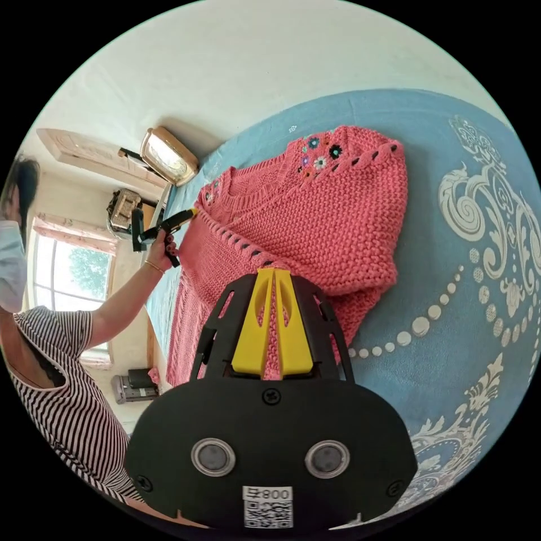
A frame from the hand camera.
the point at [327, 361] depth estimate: 6.0 cm.
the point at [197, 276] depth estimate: 35.0 cm.
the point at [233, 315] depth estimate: 8.0 cm.
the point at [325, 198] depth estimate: 19.4 cm.
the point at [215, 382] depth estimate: 4.7 cm.
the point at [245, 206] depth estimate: 31.6 cm.
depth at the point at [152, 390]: 228.1 cm.
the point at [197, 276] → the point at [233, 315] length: 31.4 cm.
